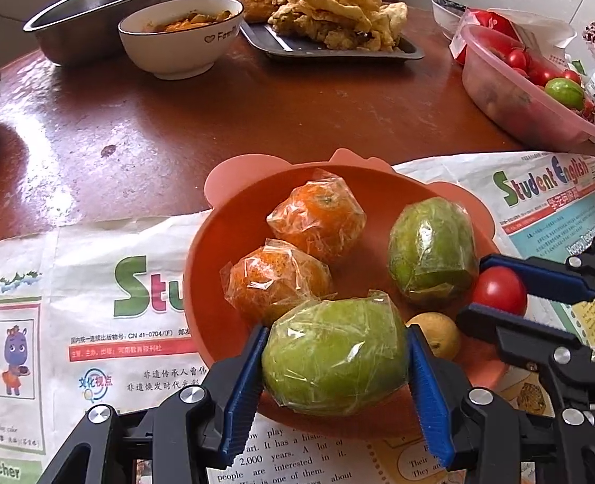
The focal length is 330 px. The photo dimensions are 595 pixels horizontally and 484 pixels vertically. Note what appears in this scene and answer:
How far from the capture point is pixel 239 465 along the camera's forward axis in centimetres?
10.8

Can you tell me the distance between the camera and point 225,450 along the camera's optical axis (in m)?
0.064

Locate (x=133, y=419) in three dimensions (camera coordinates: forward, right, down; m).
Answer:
(0.072, -0.046, 0.047)

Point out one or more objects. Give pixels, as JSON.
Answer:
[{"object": "film-wrapped green fruit", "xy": [335, 358]}]

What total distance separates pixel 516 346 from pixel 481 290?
0.030 meters

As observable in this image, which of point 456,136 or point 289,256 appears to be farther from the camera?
point 456,136

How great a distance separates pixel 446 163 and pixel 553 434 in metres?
0.210

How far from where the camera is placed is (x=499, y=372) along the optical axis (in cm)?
11.6

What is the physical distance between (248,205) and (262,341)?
70 mm

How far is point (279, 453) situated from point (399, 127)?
245 millimetres

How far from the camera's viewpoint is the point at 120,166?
193 millimetres

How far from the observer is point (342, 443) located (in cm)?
11.8

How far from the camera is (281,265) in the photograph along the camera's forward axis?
12.0cm

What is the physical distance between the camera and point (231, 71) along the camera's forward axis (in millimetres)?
270

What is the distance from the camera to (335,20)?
29.9 centimetres

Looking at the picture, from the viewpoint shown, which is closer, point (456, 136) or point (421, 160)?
point (421, 160)

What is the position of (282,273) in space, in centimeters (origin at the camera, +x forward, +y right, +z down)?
(11.8, -0.6, 1.1)
